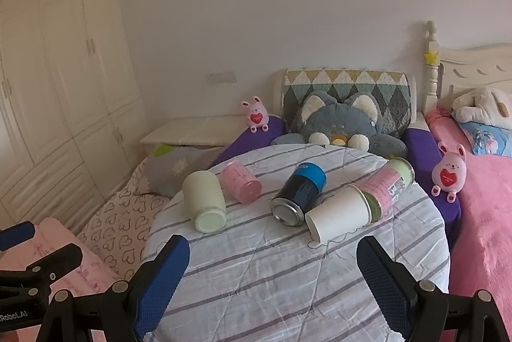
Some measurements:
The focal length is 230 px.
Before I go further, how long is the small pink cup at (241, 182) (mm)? 91 mm
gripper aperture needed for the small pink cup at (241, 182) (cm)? 5.7 cm
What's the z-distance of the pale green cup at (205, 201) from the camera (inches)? 15.5 in
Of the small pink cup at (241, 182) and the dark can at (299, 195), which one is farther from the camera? the small pink cup
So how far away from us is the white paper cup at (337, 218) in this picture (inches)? 13.3 in
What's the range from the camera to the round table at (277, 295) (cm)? 29.2 cm
